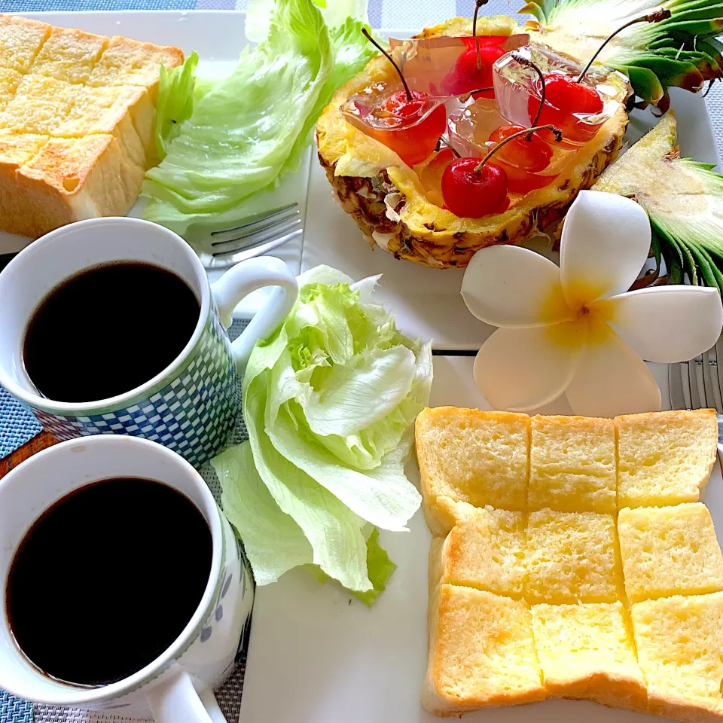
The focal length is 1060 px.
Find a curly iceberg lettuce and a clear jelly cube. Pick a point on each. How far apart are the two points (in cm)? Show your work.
Curly iceberg lettuce: at (327, 436), depth ≈ 44.3 cm
Clear jelly cube: at (445, 57), depth ≈ 49.1 cm
Offset across the image ≈ 18.1 cm
Depth offset = 49.1 - 44.3 = 4.8 cm
Total distance = √(offset across the image² + depth offset²) = √(18.1² + 4.8²) = 18.7 cm
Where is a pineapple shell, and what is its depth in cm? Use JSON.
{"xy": [404, 195], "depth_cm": 47.2}
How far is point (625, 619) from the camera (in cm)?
41.0
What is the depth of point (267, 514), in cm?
43.5
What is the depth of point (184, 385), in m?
0.408
